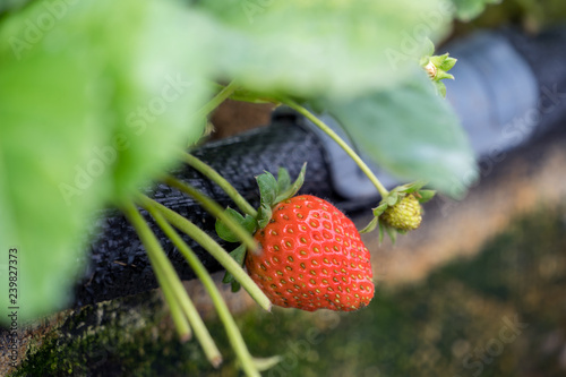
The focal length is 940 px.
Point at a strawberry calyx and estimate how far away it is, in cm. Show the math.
Position in the image: (264, 212)
Opposite edges: (222, 281), (305, 163)
Size in the image = sqrt((305 - 222)^2 + (281 - 163)^2) = 144 px
Actual size: about 4.6 cm
Depth = focal length * actual size / size in the image = 940 * 4.6 / 144 = 30.0 cm
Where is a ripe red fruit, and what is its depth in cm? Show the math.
Position in the image: (311, 258)
Opposite edges: (265, 226), (370, 299)
Size in the image = sqrt((370 - 265)^2 + (299 - 226)^2) = 128 px
Actual size: about 4.0 cm
Depth = focal length * actual size / size in the image = 940 * 4.0 / 128 = 29.4 cm
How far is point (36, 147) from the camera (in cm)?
18.0
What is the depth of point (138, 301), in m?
0.37
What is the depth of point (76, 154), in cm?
17.6
